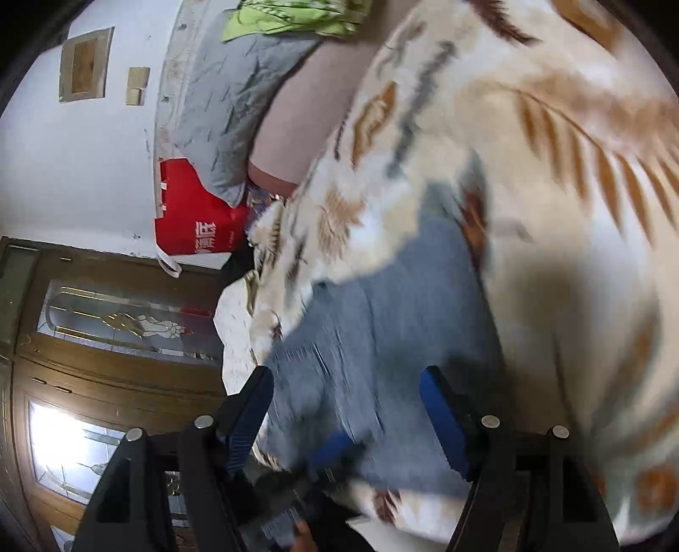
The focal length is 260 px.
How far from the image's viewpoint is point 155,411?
3.028 ft

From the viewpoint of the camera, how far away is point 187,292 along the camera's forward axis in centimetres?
130.3

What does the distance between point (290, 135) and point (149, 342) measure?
3.954 ft

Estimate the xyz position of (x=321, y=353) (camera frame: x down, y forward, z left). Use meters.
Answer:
(0.067, 0.319, 0.027)

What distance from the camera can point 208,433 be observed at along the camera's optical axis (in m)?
0.065

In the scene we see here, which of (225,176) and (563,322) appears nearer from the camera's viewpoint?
(563,322)

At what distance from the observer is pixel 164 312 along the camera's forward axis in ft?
3.894

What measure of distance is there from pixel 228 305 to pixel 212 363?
618 millimetres

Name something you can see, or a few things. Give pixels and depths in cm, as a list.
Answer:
- red bag [195, 217]: 71.9 cm

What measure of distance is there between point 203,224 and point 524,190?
33.99 inches

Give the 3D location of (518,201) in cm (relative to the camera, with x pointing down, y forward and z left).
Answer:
(-5.8, 12.2, -10.4)

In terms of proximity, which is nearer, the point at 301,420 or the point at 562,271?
the point at 562,271

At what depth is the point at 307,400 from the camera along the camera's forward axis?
0.320 meters

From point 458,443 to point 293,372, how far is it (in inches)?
12.36

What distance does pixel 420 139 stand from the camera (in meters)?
0.218

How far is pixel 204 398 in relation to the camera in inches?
43.54

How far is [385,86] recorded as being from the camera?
0.297m

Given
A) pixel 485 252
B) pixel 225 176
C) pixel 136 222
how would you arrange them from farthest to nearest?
pixel 136 222 > pixel 225 176 > pixel 485 252
